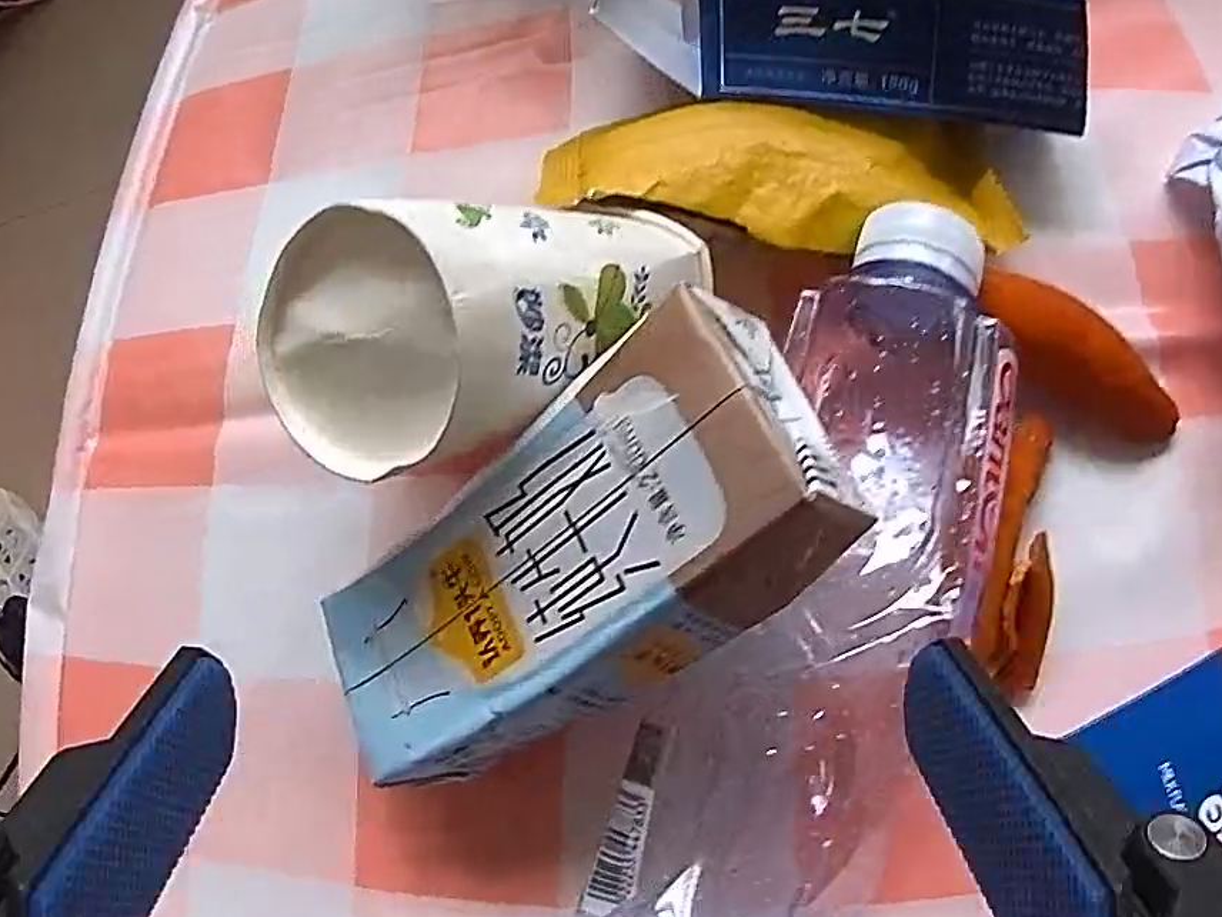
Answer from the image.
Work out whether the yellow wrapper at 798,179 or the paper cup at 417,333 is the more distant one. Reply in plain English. Given the yellow wrapper at 798,179 and the paper cup at 417,333, the farther one from the lens is the yellow wrapper.
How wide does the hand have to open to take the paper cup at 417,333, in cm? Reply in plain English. Side to side, the width of the paper cup at 417,333 is about 4.5 centimeters.
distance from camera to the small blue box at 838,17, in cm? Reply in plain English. From where the picture was taken, the small blue box at 838,17 is about 20.7 centimeters away.
